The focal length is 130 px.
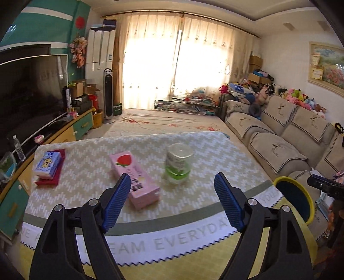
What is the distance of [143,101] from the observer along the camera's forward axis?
2.67 meters

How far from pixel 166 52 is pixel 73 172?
8.859ft

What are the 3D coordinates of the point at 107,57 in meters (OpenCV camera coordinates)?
(-1.150, -1.513, 1.825)

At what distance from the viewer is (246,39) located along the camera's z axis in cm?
192.7

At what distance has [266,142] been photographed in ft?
3.79

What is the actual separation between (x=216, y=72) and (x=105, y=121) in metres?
2.43

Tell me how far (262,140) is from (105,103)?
7.841 ft

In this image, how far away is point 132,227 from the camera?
0.17m

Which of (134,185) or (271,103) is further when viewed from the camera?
(271,103)

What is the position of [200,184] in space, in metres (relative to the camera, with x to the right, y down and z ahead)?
(0.064, 0.091, 0.270)

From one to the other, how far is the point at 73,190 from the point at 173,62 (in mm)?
2710

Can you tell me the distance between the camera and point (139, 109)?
244.1cm

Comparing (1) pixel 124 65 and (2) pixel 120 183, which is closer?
(2) pixel 120 183

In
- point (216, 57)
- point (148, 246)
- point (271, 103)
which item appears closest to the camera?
point (148, 246)

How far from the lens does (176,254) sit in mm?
140

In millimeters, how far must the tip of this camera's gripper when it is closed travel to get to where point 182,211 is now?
120

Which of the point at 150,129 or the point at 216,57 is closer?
the point at 150,129

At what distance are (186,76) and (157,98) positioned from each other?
2.521ft

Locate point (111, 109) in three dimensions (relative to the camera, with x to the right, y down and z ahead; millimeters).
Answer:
(-1071, -586, 2173)

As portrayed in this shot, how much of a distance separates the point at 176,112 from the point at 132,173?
2.31 meters

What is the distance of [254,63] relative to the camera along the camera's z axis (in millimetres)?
2092

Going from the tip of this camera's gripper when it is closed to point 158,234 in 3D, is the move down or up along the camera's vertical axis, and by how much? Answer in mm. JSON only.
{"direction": "down", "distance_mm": 107}

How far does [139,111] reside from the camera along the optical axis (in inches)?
92.33

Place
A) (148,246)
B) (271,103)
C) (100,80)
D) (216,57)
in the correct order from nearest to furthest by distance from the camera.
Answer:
(148,246) < (271,103) < (100,80) < (216,57)

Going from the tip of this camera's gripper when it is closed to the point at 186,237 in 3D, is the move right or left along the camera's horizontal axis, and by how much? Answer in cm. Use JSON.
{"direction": "right", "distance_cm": 2.4}

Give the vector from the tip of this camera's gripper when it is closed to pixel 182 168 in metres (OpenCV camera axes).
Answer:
(0.022, 0.014, 0.114)

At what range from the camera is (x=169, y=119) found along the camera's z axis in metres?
2.04
